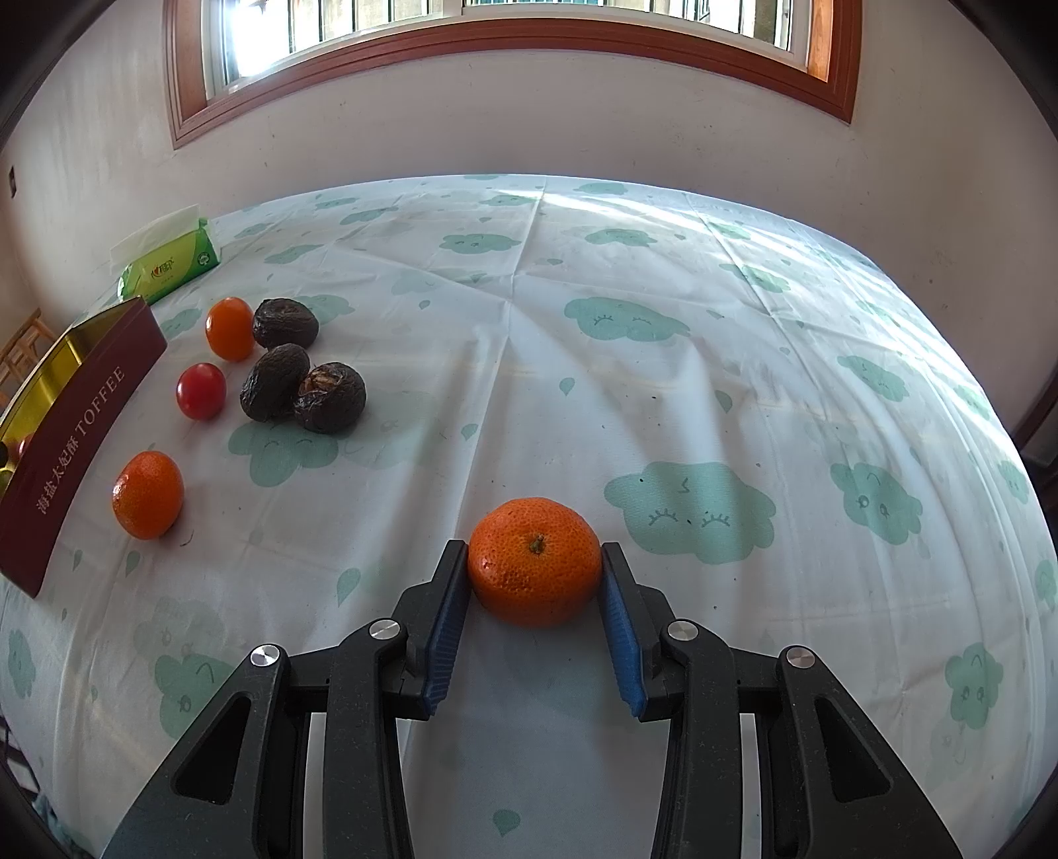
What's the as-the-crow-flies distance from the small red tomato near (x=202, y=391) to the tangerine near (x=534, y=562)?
roughly 18.5 cm
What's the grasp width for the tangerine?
roughly 3.6 cm
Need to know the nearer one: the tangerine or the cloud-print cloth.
the tangerine
